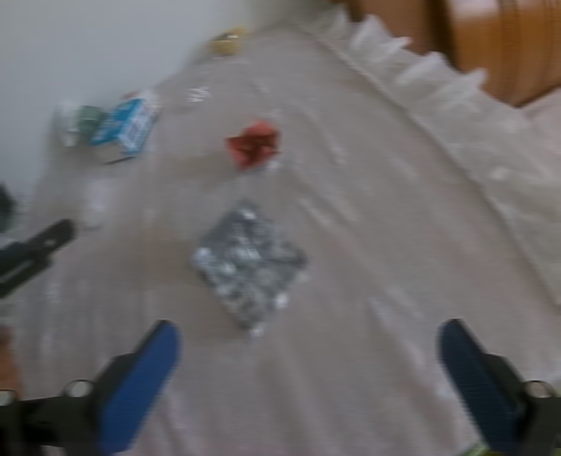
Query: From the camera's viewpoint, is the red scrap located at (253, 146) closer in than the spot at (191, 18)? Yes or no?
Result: Yes.
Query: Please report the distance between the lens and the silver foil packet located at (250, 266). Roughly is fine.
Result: Estimated at 24 centimetres.
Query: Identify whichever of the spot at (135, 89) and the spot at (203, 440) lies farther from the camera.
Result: That's the spot at (135, 89).
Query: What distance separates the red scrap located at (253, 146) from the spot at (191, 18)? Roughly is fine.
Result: It comes to 32 centimetres.
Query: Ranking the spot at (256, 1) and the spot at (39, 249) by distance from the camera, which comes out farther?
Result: The spot at (256, 1) is further away.
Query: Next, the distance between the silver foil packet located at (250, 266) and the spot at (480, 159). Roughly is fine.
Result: Roughly 21 centimetres.
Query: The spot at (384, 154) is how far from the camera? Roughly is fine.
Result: Maybe 26 centimetres.
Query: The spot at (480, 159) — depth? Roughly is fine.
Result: Estimated at 22 centimetres.
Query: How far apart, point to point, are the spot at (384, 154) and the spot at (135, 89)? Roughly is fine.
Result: About 43 centimetres, straight-line.
